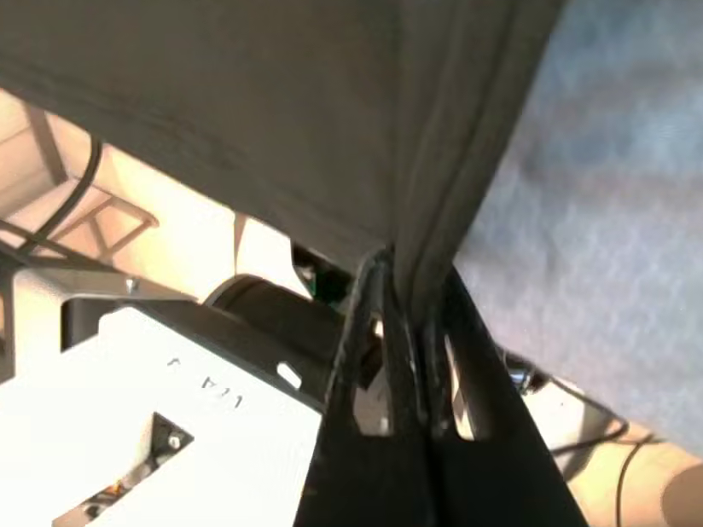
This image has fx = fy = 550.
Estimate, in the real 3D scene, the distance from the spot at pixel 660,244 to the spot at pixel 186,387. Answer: Approximately 11.4 inches.
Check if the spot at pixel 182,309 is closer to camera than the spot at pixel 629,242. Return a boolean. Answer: False
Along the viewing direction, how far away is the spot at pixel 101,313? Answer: Approximately 15.3 inches.
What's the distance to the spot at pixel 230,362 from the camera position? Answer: Approximately 13.9 inches.
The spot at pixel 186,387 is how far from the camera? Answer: Approximately 13.1 inches.
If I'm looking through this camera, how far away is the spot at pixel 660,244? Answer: Approximately 4.0 inches.
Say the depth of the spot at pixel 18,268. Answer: Approximately 15.9 inches.
